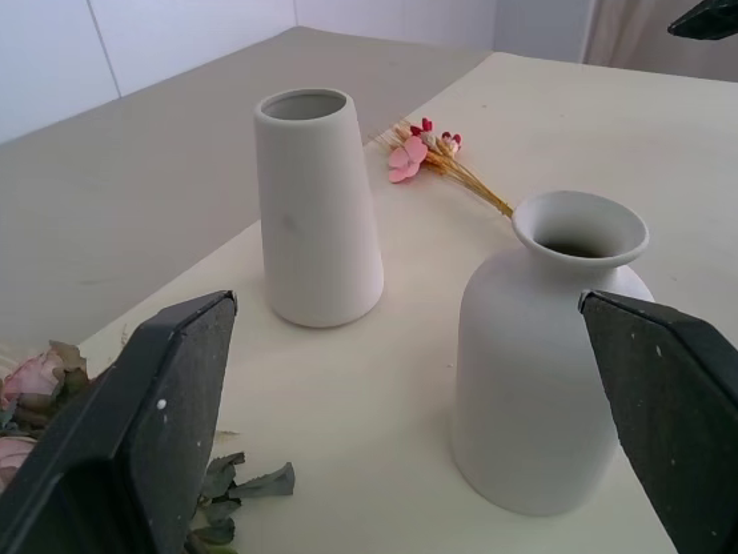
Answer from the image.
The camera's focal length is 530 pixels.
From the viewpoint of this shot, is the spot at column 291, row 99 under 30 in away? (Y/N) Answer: Y.
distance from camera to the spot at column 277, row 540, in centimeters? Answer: Looks like 24.3 cm.
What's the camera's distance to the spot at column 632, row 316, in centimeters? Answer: Roughly 8.8 cm.
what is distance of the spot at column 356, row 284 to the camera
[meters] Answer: 0.338 m from the camera.
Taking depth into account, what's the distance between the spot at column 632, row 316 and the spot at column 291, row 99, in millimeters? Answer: approx 266 mm
